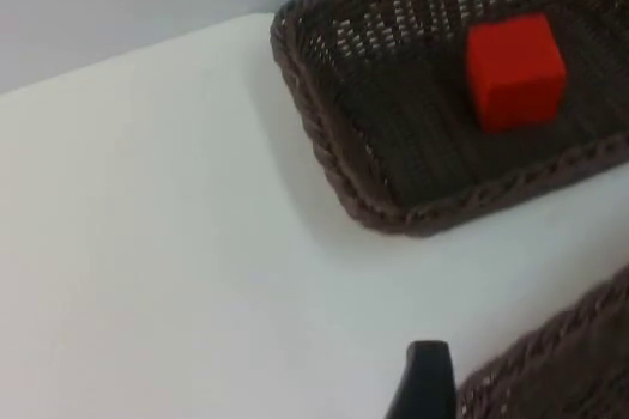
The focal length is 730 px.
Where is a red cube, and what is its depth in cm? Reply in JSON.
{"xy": [515, 66], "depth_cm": 44.6}
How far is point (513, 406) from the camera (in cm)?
37.1
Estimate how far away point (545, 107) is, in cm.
47.1
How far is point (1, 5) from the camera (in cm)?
47.9
